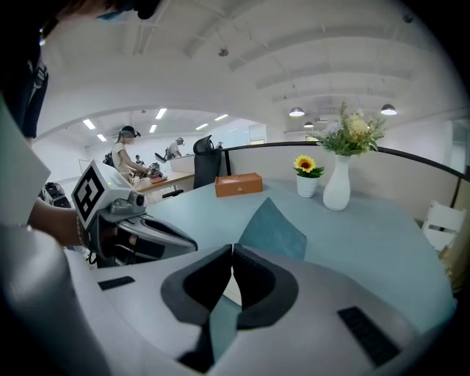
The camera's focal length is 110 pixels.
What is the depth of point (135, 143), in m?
3.766
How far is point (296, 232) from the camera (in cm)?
26.1
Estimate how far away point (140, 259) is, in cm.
9.9
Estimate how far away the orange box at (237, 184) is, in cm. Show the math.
Actual size ≈ 23.8 cm
Opposite edges: (215, 187), (261, 181)
Size in pixels = √((261 - 215)² + (187 - 181)²) = 46 px
Distance = focal length × actual size / size in pixels = 110 × 23.8 / 46 = 56.9 cm
